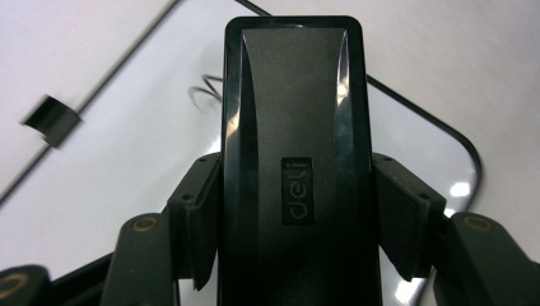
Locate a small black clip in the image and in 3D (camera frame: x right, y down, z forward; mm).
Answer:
[51, 117], at (-99, -16, 124)

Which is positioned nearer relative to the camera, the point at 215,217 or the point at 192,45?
the point at 215,217

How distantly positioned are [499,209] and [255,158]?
11.0cm

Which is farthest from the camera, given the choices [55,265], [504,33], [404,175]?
[504,33]

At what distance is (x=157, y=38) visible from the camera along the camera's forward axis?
12.9cm

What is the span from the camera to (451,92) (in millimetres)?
127

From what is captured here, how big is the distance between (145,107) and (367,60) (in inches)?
4.10

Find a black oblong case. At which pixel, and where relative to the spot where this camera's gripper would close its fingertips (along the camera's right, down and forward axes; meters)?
[296, 158], offset (-0.002, -0.006, -0.033)

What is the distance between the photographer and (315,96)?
8.3 centimetres

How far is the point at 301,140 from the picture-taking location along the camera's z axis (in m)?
0.081

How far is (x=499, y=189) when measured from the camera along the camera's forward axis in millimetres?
118

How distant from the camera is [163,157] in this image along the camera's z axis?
0.390ft

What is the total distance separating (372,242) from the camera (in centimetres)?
7.6

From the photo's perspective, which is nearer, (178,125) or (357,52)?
(357,52)

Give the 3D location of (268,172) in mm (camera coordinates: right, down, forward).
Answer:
(-1, 6, 80)

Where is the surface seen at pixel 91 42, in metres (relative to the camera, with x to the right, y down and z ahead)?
(-0.088, -0.054, 0.134)

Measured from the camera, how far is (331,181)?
3.13 inches

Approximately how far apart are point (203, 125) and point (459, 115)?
115 millimetres

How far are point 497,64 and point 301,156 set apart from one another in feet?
0.386
